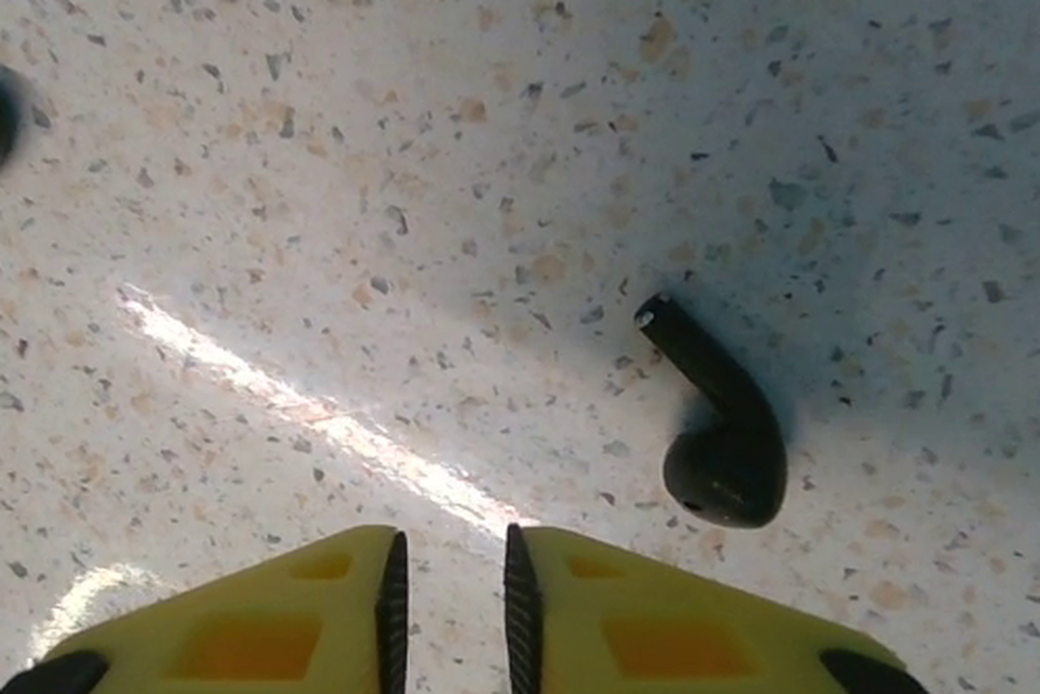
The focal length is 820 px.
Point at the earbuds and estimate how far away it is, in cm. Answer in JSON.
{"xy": [725, 446], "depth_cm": 10.9}
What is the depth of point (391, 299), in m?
0.124
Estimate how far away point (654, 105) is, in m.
0.107
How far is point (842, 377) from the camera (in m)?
0.109
